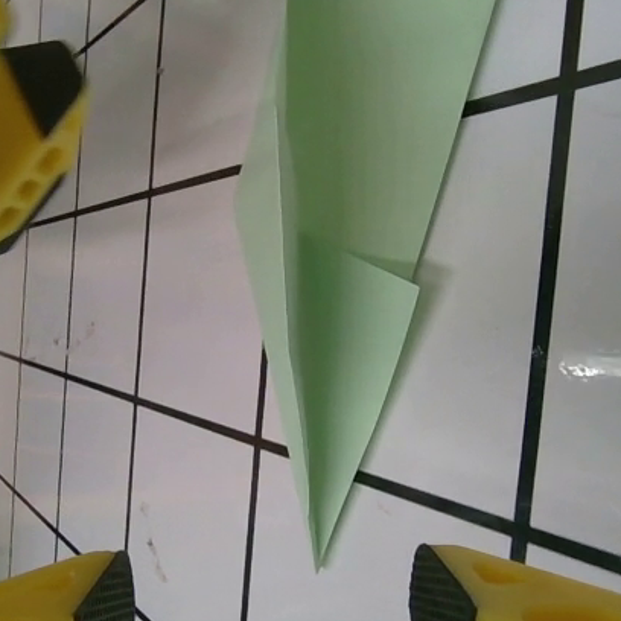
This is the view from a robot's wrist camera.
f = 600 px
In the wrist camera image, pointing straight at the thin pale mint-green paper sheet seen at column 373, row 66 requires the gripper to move up.
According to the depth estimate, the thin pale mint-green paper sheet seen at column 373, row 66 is 17.5cm from the camera.
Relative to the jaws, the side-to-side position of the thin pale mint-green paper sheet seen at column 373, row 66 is 3.1cm to the right.
